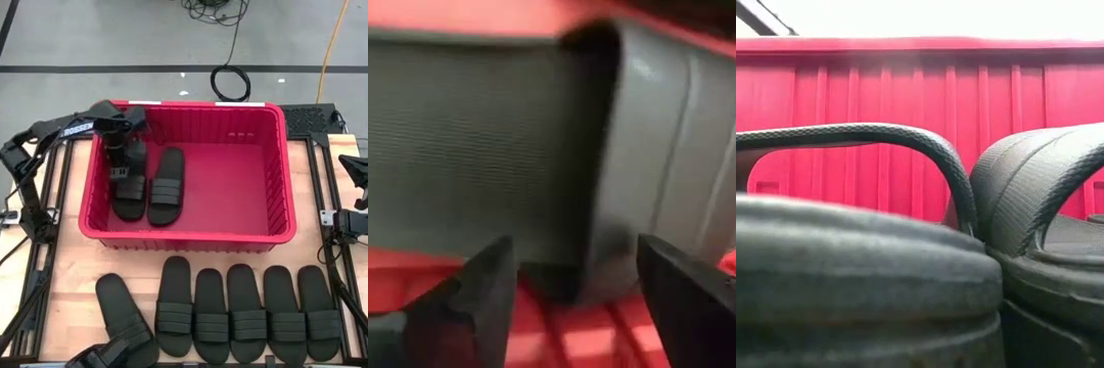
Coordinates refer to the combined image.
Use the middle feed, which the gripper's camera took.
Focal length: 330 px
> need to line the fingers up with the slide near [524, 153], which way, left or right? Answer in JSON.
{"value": "left"}
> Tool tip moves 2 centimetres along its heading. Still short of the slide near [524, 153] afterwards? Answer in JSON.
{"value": true}
